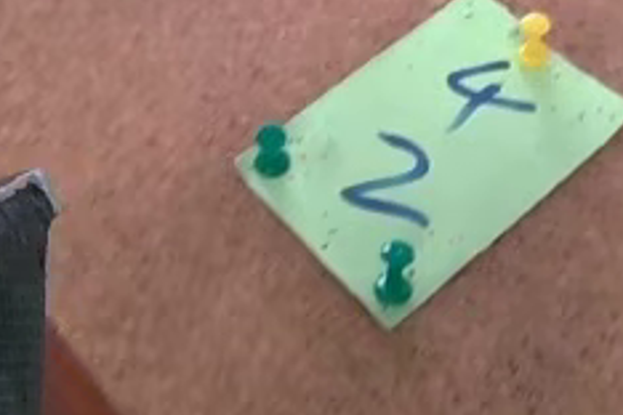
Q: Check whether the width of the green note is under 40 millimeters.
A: no
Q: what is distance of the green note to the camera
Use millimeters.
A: about 242 millimeters
